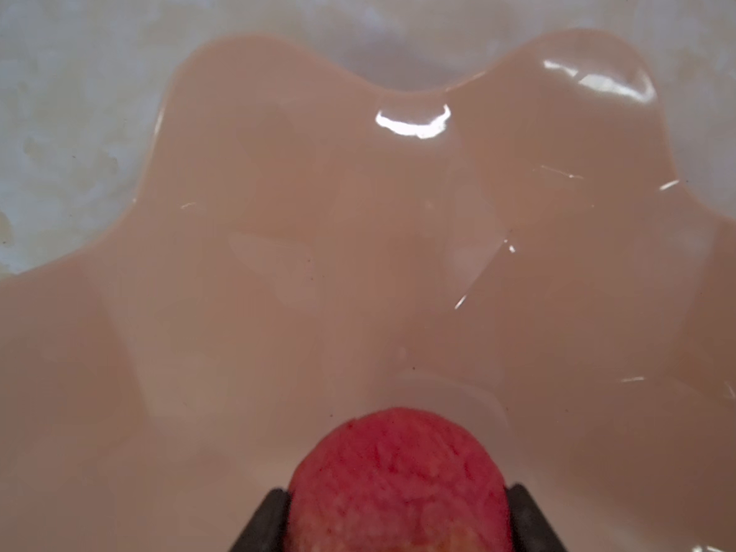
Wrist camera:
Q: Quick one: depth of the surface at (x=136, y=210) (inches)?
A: It's 4.4in away.
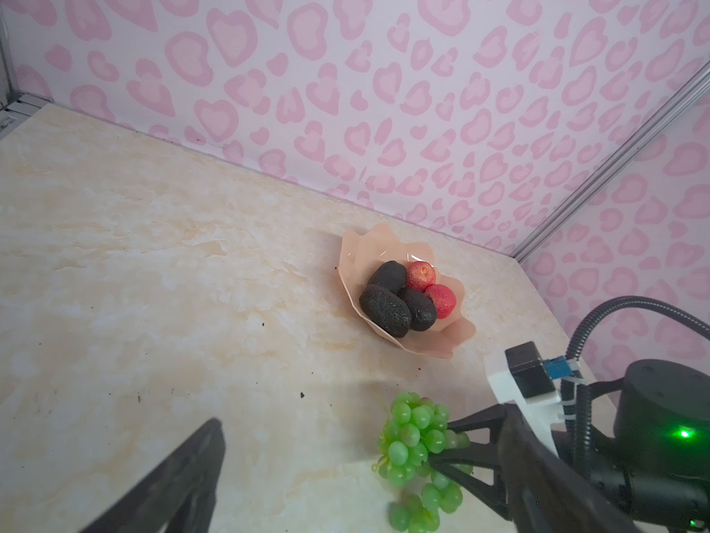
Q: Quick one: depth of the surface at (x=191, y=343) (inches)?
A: It's 13.2in away.
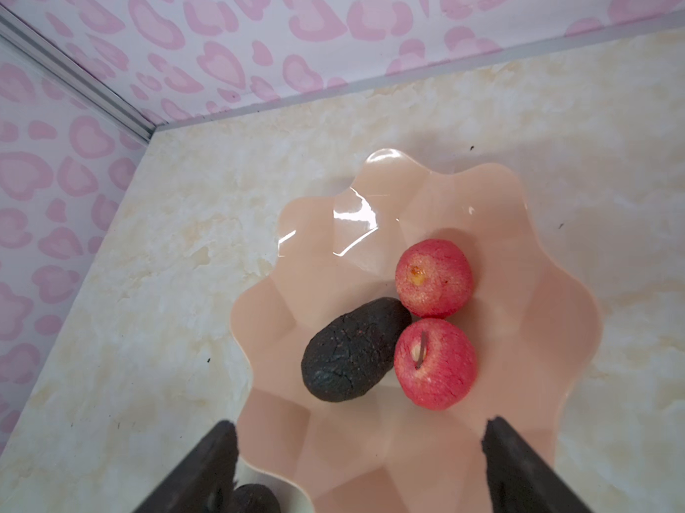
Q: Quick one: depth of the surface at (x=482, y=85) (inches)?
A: It's 12.8in away.
